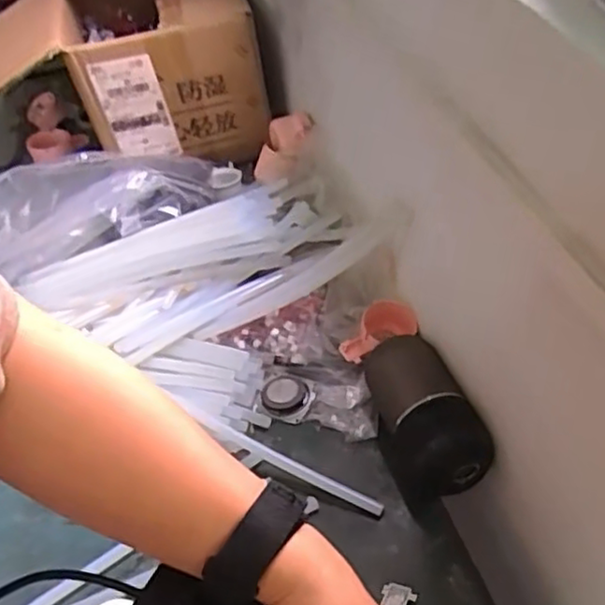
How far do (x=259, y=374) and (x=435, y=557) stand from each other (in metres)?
0.277

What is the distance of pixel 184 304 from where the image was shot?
2.540 feet

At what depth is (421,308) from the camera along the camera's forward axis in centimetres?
71.2

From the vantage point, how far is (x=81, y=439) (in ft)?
1.032

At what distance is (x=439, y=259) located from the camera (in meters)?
0.671

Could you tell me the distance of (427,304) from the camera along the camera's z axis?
2.311 feet

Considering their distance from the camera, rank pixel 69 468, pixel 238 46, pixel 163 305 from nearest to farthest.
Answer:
pixel 69 468 → pixel 163 305 → pixel 238 46

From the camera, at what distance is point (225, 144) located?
3.344ft

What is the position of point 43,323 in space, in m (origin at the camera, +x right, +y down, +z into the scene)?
(-0.116, 0.014, 0.340)

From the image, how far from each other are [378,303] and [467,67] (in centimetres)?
27.1

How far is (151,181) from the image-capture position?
0.897 m

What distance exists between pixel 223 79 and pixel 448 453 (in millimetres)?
622

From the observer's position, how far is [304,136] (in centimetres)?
90.8

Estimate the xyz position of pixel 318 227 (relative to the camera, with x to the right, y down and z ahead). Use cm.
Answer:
(2.7, -8.2, 82.5)

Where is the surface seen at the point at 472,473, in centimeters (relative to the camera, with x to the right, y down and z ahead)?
(15.5, 15.6, 56.8)

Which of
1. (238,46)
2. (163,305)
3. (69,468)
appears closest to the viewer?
(69,468)

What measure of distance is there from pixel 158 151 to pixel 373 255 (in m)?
0.417

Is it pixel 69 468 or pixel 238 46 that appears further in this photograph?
pixel 238 46

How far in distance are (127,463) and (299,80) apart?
29.94 inches

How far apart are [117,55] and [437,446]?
0.666m

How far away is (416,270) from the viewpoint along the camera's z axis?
69.6 cm

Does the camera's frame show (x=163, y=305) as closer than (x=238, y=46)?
Yes
